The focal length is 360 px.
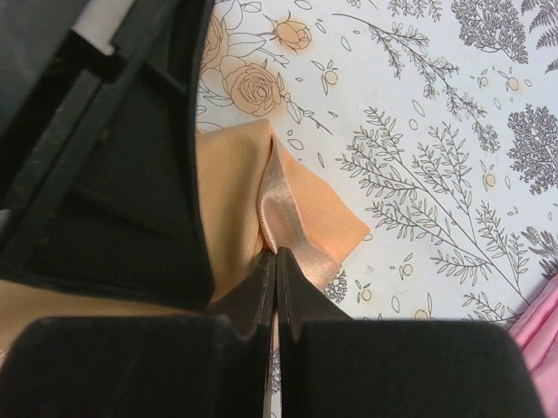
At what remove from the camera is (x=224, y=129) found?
14.7 cm

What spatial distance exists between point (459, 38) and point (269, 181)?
17.6 cm

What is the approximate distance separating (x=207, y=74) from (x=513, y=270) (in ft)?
0.680

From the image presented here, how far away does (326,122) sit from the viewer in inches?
7.32

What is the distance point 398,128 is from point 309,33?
71 mm

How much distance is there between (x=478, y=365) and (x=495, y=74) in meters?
0.255

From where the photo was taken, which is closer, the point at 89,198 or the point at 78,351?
the point at 78,351

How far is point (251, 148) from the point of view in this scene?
142mm

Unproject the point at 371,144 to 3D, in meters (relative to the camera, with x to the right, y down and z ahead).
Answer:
(0.050, -0.035, 0.193)

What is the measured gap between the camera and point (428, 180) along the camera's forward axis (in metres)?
0.201

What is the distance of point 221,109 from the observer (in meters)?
0.169

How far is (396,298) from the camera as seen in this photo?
185mm

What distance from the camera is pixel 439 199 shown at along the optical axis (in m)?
0.202

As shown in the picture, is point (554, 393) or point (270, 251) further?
point (554, 393)

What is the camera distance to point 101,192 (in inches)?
3.26

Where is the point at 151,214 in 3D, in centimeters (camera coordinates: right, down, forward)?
(-3.6, 0.2, 10.1)

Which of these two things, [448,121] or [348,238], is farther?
[448,121]

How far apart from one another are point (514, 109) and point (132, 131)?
0.243m

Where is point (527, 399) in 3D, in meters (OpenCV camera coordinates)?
(0.020, 0.016, 0.029)

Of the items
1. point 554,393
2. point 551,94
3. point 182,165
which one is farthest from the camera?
point 551,94

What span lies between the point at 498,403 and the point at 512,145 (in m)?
0.244

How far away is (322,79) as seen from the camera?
18.9cm

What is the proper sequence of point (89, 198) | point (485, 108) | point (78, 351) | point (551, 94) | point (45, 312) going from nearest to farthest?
point (78, 351)
point (89, 198)
point (45, 312)
point (485, 108)
point (551, 94)
